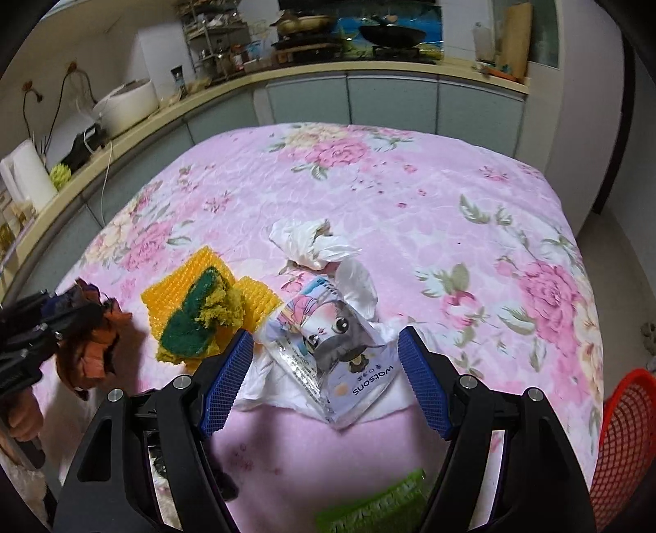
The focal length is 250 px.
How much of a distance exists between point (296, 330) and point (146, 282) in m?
0.19

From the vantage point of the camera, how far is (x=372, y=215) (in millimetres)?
224

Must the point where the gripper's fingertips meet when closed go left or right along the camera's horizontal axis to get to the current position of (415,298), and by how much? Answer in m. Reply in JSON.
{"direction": "right", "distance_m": 0.060}

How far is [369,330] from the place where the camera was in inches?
4.41

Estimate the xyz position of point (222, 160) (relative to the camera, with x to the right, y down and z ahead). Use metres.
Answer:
(-0.164, -0.173, 0.351)

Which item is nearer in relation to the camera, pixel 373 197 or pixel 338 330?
pixel 338 330

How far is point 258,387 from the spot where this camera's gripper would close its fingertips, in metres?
0.05

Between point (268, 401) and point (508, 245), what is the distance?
0.22 metres

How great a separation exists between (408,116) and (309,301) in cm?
102.9

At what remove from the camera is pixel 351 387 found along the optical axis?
10.9cm

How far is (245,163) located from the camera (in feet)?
1.09

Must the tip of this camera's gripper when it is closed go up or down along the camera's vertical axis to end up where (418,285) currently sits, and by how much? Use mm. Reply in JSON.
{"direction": "up", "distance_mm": 25}

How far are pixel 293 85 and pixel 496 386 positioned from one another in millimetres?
1160

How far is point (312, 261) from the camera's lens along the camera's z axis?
0.600ft

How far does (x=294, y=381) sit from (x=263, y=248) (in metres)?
0.12

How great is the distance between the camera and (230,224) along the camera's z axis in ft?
0.81

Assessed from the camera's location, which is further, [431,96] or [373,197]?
[431,96]

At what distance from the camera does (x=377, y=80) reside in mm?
769

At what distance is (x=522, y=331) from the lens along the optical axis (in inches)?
5.12

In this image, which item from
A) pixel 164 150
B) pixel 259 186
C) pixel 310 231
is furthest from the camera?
pixel 164 150

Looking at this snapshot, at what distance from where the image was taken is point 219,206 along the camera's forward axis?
273 mm

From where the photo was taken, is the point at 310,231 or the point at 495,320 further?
the point at 310,231

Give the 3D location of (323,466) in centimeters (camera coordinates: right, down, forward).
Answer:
(-0.1, 10.5, 10.4)

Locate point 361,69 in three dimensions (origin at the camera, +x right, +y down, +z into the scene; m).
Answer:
(0.141, -0.780, 0.753)

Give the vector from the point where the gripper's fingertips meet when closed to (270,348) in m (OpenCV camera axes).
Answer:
(-0.031, 0.006, 0.000)

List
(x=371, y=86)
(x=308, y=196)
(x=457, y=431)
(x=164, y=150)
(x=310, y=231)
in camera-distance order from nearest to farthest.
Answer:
(x=457, y=431) → (x=310, y=231) → (x=308, y=196) → (x=164, y=150) → (x=371, y=86)

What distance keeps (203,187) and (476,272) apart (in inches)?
13.32
